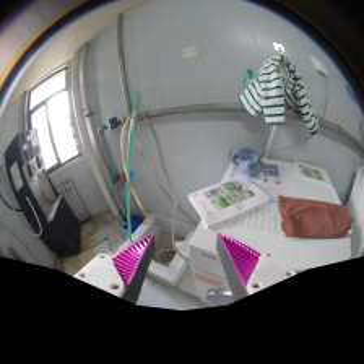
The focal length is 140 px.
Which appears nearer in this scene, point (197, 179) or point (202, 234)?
point (202, 234)

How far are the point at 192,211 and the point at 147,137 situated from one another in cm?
72.2

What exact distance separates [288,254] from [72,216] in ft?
7.33

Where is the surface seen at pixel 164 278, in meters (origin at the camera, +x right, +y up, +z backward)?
(-0.130, -0.730, -0.880)

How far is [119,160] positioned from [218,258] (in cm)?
139.7

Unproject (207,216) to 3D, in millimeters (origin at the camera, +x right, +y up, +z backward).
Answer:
(70, -99, -386)

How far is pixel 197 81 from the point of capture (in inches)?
25.75

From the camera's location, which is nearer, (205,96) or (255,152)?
(255,152)

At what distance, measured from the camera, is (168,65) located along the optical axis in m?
0.66

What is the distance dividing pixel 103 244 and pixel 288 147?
201.0 cm

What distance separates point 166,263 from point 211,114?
1274 mm

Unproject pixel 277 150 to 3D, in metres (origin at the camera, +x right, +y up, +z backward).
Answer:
(0.506, 0.167, -0.623)

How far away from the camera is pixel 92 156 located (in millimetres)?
1452

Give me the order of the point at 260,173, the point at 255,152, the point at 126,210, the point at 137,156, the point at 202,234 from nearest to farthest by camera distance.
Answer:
1. the point at 202,234
2. the point at 260,173
3. the point at 255,152
4. the point at 137,156
5. the point at 126,210

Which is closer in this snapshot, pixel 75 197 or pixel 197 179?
pixel 197 179

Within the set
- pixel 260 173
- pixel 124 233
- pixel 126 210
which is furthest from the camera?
pixel 126 210

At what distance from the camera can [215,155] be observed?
84.1 cm

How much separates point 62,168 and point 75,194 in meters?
0.43

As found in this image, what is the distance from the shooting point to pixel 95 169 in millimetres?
1526

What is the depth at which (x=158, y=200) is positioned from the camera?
1.36 m

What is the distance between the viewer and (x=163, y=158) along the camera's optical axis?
1.06m

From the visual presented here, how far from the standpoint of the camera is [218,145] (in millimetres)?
798

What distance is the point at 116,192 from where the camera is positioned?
5.326 ft
